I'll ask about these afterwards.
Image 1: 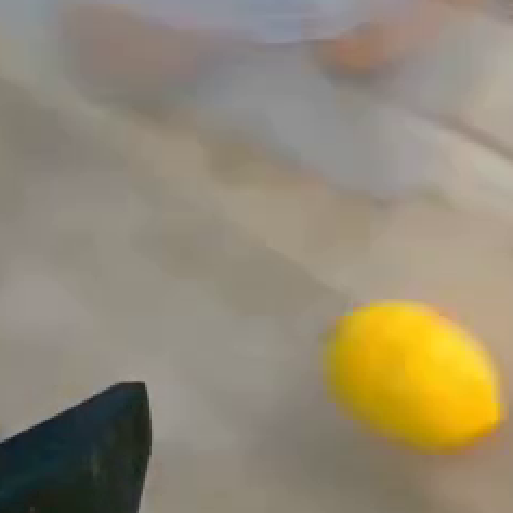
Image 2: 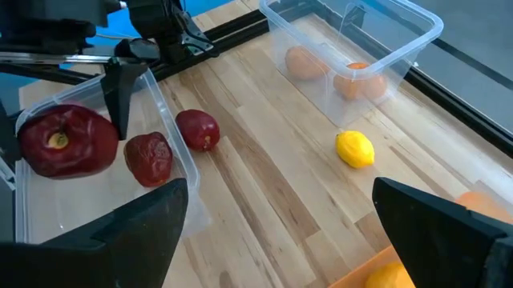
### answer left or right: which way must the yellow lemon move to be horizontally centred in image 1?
left

